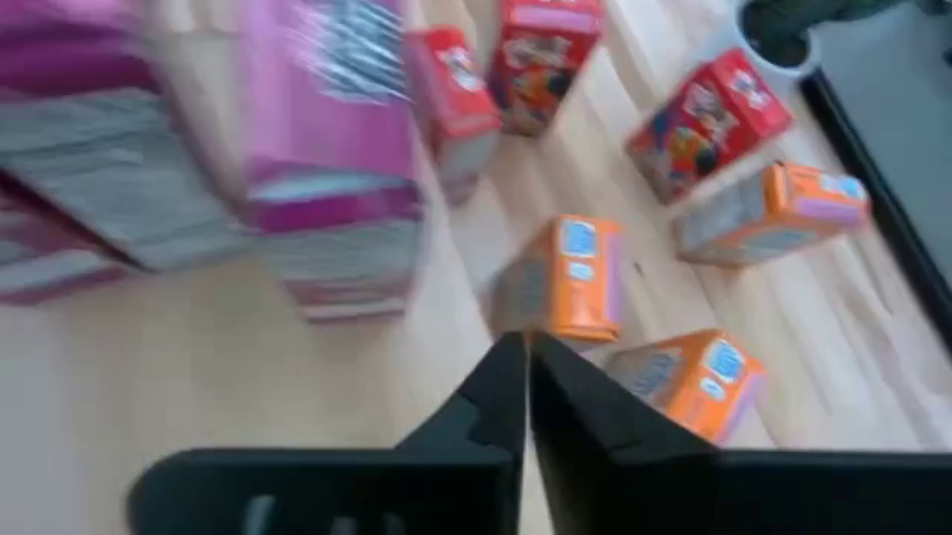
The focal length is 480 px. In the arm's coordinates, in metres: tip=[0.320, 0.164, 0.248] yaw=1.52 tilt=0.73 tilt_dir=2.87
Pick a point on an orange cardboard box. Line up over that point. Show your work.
Orange cardboard box: pixel (560, 284)
Going straight down, the gripper lands at: (426, 414)
Offset right in the image ~ 0.060 m
Offset up in the image ~ 0.063 m
Image right, in the arm's axes = (cos(yaw), sin(yaw)) = (cos(1.52), sin(1.52)) = (0.051, 0.999)
Image up, in the arm's axes = (-sin(yaw), cos(yaw)) = (-0.999, 0.051)
Move = offset right * image right + offset up * image up = 0.060 * (0.051, 0.999) + 0.063 * (-0.999, 0.051) = (-0.060, 0.063) m
Target = tip + move = (0.320, 0.164) + (-0.060, 0.063) = (0.260, 0.227) m
Distance to move = sqrt((-0.060)**2 + 0.063**2) = 0.087 m
Lined up already (within 0.02 m)? 0.087 >= 0.02, so no
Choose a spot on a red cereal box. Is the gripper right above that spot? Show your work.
Red cereal box: pixel (457, 113)
Going straight down, the gripper lands at: (426, 414)
Offset right in the image ~ -0.001 m
Offset up in the image ~ 0.160 m
Image right, in the arm's axes = (cos(yaw), sin(yaw)) = (cos(1.52), sin(1.52)) = (0.051, 0.999)
Image up, in the arm's axes = (-sin(yaw), cos(yaw)) = (-0.999, 0.051)
Move = offset right * image right + offset up * image up = -0.001 * (0.051, 0.999) + 0.160 * (-0.999, 0.051) = (-0.160, 0.007) m
Target = tip + move = (0.320, 0.164) + (-0.160, 0.007) = (0.160, 0.171) m
Distance to move = sqrt((-0.160)**2 + 0.007**2) = 0.160 m
Lined up (within 0.02 m)? 0.160 >= 0.02, so no
